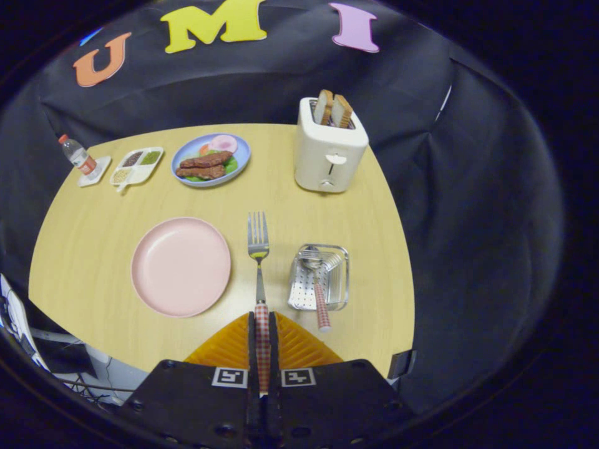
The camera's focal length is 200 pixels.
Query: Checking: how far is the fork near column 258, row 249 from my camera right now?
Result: 0.195 meters
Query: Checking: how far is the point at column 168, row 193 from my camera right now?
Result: 0.400 meters
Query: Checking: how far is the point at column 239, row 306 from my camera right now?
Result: 0.306 meters
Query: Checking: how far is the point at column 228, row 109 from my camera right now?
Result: 0.570 meters
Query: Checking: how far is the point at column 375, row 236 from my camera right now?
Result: 0.420 meters
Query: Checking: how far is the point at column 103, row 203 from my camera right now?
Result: 0.348 meters
